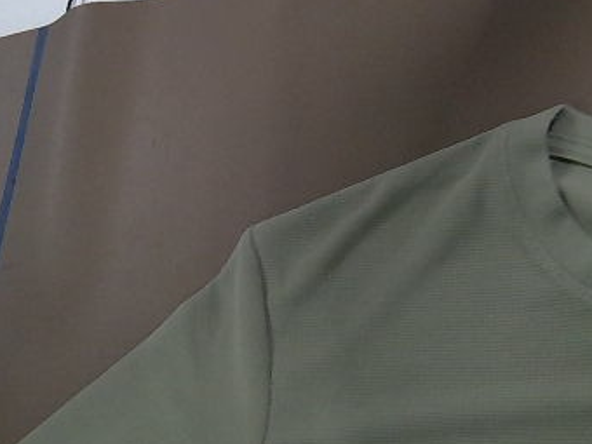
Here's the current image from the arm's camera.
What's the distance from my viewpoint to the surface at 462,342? It's about 37.7 cm away.
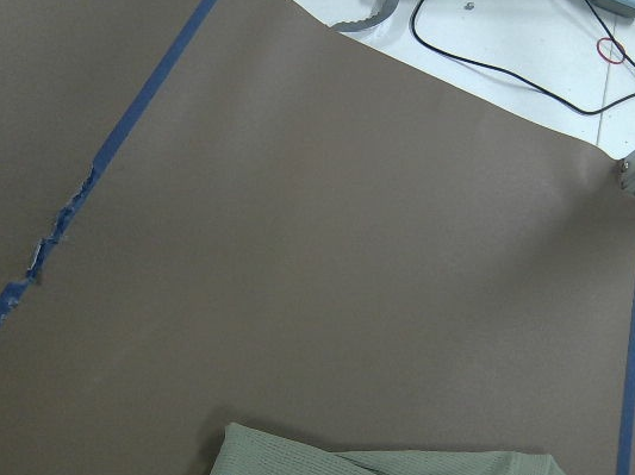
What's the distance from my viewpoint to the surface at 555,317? It's about 39.2 cm away.
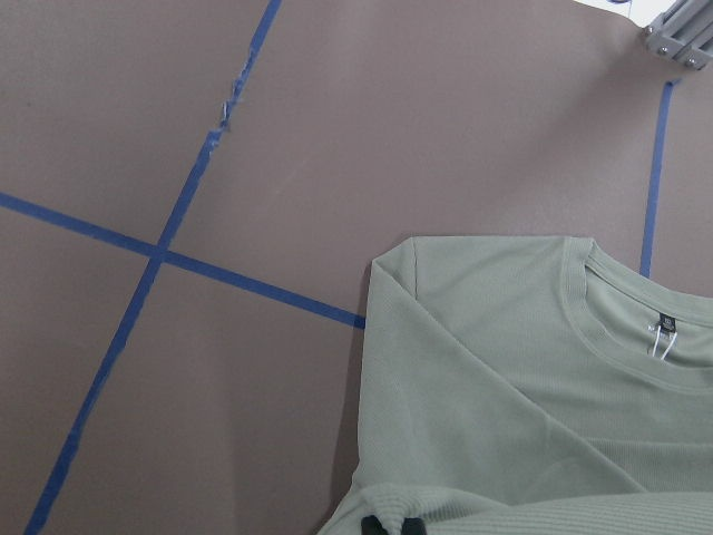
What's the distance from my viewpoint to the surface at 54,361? It's about 36.2 cm away.
